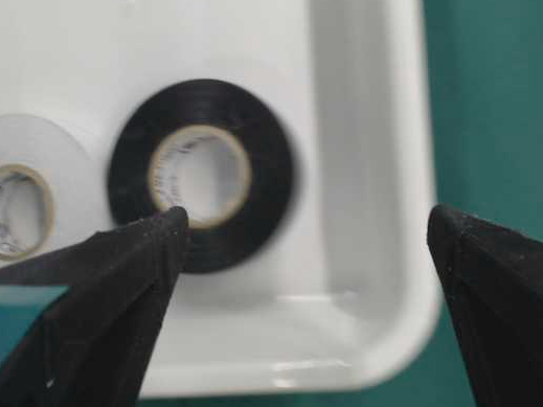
> which of point x=539, y=195 and point x=69, y=22 does the camera see from farther away
point x=69, y=22
> Say the depth of point x=155, y=47. Use centimetres.
26.3 centimeters
> Checking: how far is point x=210, y=203 from my camera right now? Use centimetres.
25.3 centimeters
